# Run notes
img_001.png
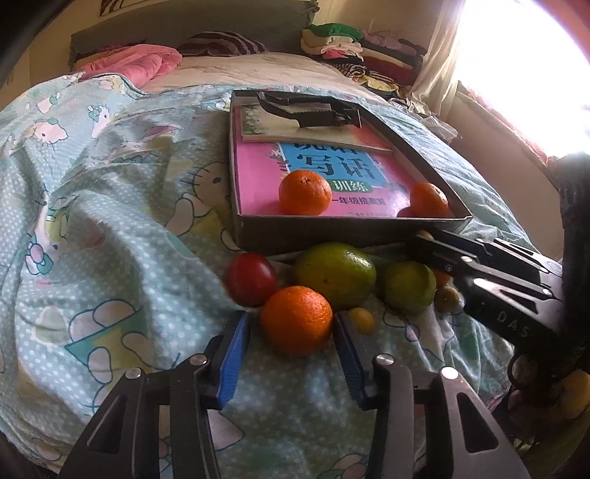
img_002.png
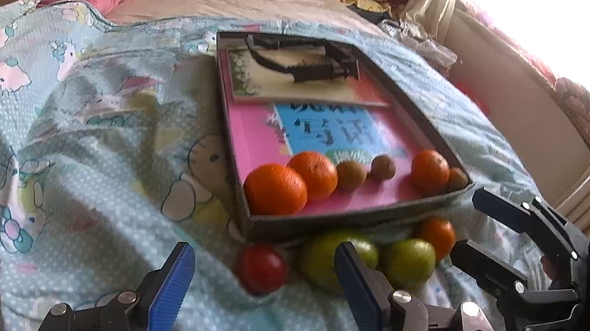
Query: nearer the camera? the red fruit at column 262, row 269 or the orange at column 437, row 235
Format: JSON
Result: {"estimate": "red fruit"}
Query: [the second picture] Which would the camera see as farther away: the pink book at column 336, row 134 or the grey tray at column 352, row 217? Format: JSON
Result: {"estimate": "pink book"}
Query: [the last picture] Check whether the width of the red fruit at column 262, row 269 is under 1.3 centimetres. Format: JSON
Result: {"estimate": false}
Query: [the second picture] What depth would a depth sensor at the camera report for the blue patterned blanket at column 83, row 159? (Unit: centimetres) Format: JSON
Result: {"estimate_cm": 17.7}
